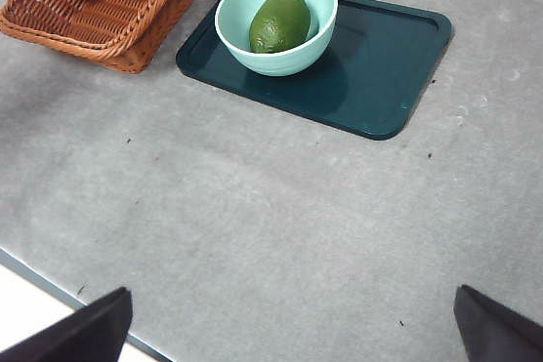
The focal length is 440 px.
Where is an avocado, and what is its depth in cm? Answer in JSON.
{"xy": [278, 21], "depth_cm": 41.9}
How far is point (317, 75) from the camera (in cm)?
45.7
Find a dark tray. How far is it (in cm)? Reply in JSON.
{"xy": [383, 68], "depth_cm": 44.7}
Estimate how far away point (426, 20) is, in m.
0.466
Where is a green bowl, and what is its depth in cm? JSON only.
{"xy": [256, 54], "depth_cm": 40.3}
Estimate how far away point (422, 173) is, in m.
0.391
